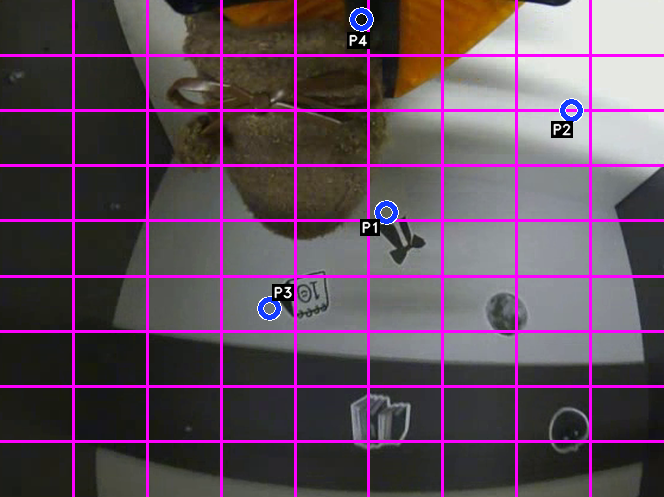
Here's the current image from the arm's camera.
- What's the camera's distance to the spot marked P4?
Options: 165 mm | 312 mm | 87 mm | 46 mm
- 87 mm
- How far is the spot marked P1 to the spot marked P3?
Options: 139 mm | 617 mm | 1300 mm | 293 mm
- 139 mm
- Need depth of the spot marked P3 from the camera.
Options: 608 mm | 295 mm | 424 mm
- 295 mm
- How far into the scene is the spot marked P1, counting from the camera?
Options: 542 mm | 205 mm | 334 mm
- 334 mm
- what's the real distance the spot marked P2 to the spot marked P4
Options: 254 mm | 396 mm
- 254 mm
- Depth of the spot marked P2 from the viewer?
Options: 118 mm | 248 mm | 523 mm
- 248 mm
